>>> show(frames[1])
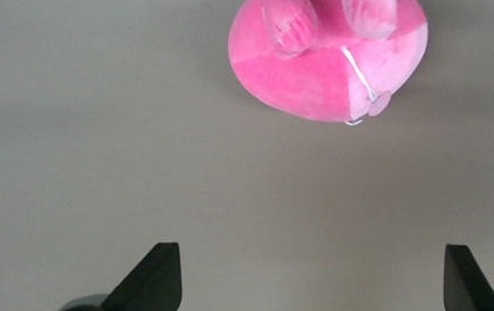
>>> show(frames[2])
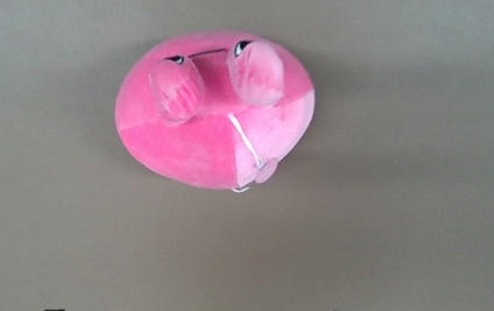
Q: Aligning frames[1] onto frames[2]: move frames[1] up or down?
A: down
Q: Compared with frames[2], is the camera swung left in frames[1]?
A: yes
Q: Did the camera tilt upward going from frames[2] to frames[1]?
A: no
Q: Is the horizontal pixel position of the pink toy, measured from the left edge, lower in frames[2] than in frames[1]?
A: yes
